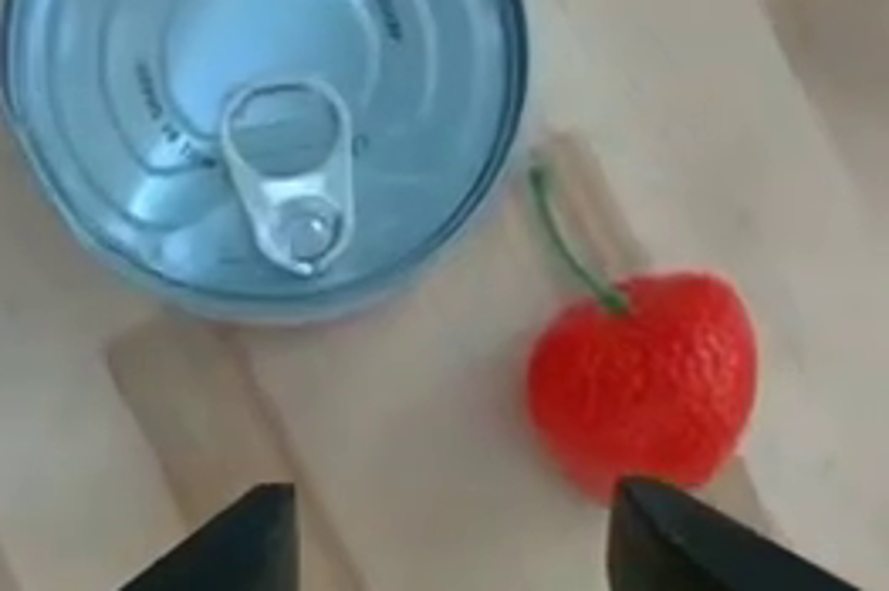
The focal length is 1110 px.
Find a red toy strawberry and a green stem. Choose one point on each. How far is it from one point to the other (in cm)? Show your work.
Red toy strawberry: pixel (643, 359), depth ≈ 18.0 cm
Green stem: pixel (599, 288), depth ≈ 19.2 cm
Offset in the image plane ≈ 1.3 cm
Depth offset = 19.2 − 18.0 = 1.2 cm
Straight-line distance = √(offset in the image plane² + depth offset²) = √(1.3² + 1.2²) = 1.8 cm
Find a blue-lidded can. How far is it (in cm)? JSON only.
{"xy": [261, 21], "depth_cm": 17.8}
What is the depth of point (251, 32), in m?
0.178
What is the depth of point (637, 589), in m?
0.100
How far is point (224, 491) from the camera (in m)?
0.202
